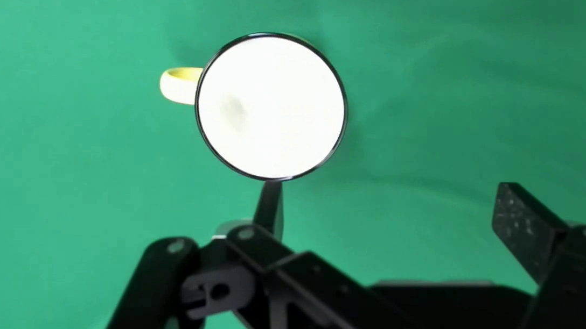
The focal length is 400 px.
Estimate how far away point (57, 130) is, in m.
0.340
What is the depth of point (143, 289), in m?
0.090
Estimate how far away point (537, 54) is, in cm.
32.7
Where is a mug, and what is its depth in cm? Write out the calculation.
Pixel: (272, 107)
Opposite edges: (221, 49), (320, 165)
Span in pixels = √((320 − 221)² + (165 − 49)²) = 153 px
Actual span ≈ 9.7 cm
Depth = focal length × actual span / span in pixels = 400 × 9.7 / 153 = 25.4 cm
